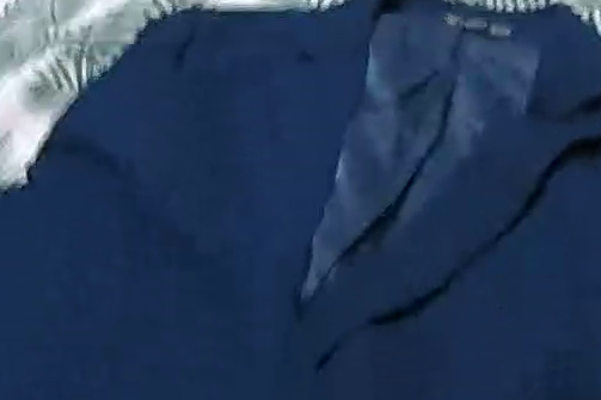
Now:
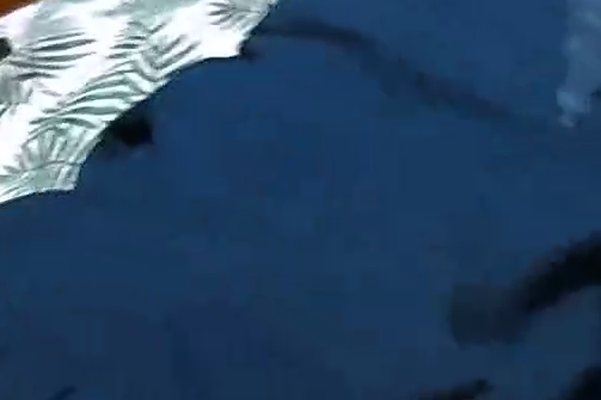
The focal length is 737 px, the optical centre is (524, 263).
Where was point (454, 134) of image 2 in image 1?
[192, 314]
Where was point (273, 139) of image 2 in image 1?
[35, 313]
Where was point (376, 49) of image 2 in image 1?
[140, 189]
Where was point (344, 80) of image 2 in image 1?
[107, 229]
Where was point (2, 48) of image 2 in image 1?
out of view
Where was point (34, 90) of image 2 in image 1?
out of view
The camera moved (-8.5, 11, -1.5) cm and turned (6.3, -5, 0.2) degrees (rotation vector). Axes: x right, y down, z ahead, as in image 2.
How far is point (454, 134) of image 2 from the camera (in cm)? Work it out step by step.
Same point in image 1: (192, 314)
Lens distortion: too large to triangulate
Depth: about 31.3 cm
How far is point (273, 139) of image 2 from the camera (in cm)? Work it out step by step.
Same point in image 1: (35, 313)
Lens distortion: too large to triangulate
Depth: about 31.0 cm
